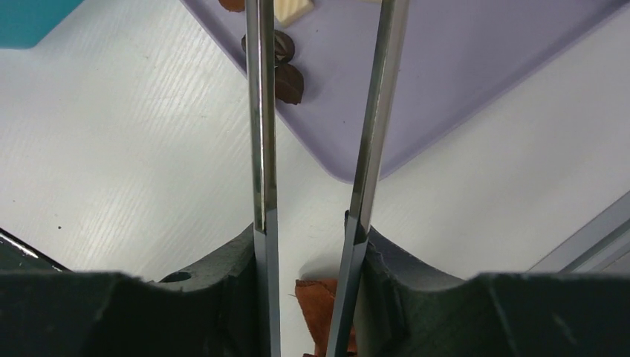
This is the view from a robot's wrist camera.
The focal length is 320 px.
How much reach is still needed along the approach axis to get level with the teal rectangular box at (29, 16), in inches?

The teal rectangular box at (29, 16): 5.7 in.

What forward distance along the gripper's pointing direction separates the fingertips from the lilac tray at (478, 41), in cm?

About 12.4 cm.

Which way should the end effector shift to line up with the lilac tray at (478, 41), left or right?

From what I can see, right.

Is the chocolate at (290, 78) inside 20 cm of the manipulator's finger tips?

Yes

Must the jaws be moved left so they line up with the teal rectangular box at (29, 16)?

Yes

